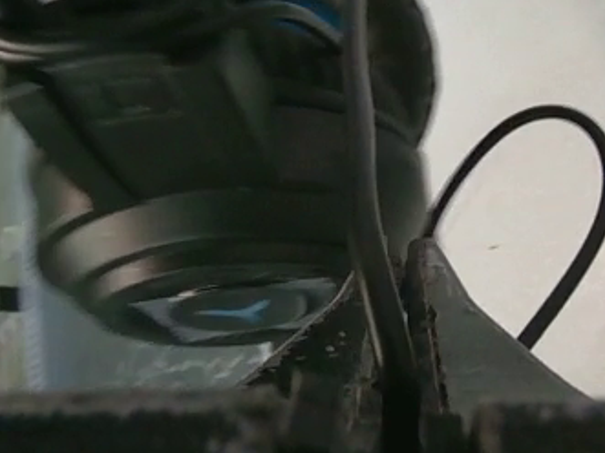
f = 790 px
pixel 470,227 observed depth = 16.8in
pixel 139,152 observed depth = 6.7in
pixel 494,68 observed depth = 16.8in
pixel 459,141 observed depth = 17.3in
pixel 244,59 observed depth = 6.6in
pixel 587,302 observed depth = 14.4in
